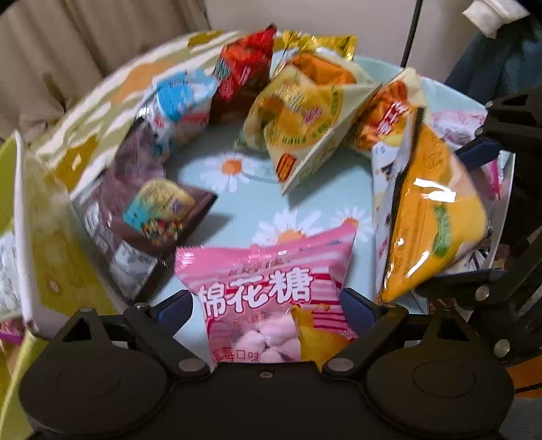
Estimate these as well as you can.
(1) How far into the scene is pixel (366,254), counting from the camera? Answer in millimeters. Roughly is fine.
Solution: approx. 176 millimeters
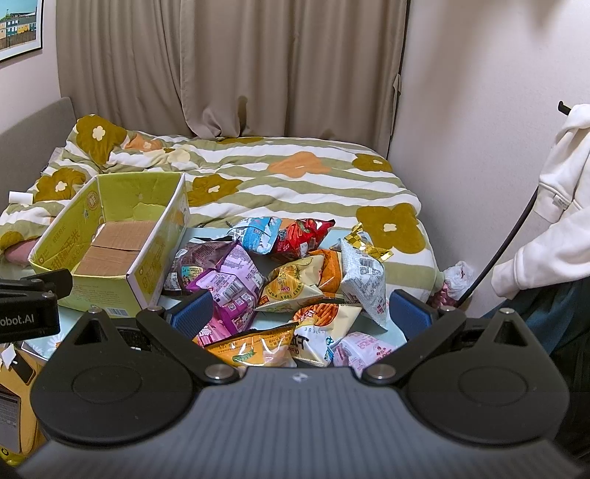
(2) How far into the scene is pixel (158,108), counting from the camera? Answer in millimeters. Roughly is fine.
Solution: approx. 1380 millimeters
